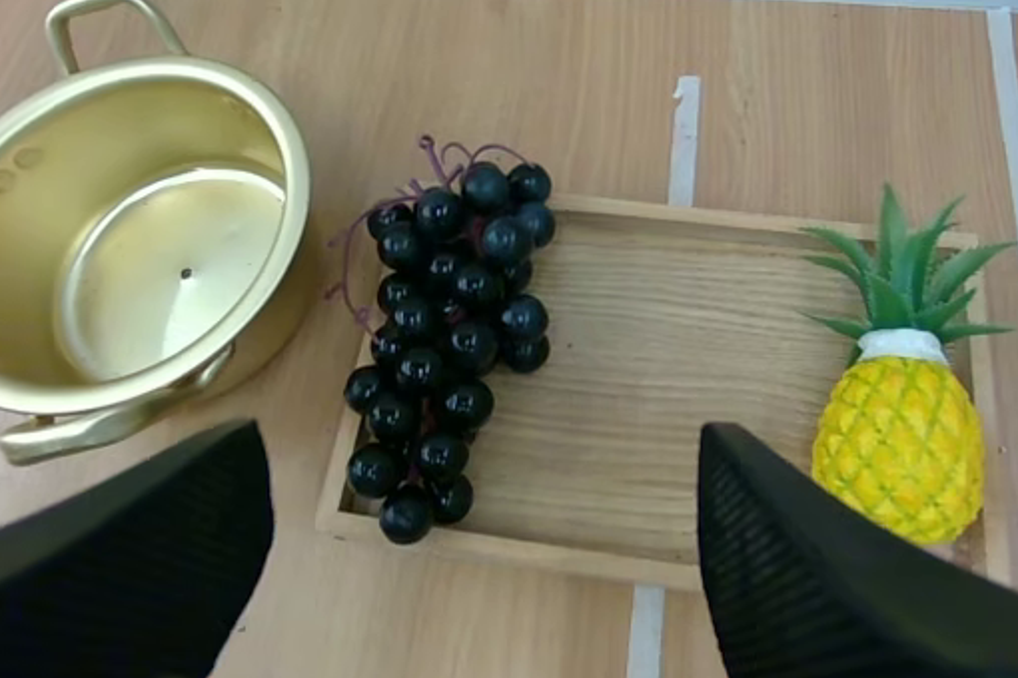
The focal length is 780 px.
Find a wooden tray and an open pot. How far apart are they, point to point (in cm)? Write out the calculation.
Wooden tray: pixel (667, 355), depth ≈ 34.2 cm
Open pot: pixel (4, 218), depth ≈ 35.0 cm
Difference in the image plane ≈ 30.6 cm
Depth difference = 35.0 - 34.2 = 0.8 cm
Distance = sqrt(difference in the image plane^2 + depth difference^2) = sqrt(30.6^2 + 0.8^2) = 30.6 cm
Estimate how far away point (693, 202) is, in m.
0.383
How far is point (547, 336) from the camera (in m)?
0.350
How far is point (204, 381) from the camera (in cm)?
29.7
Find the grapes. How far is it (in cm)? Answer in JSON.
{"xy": [442, 339], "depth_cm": 31.0}
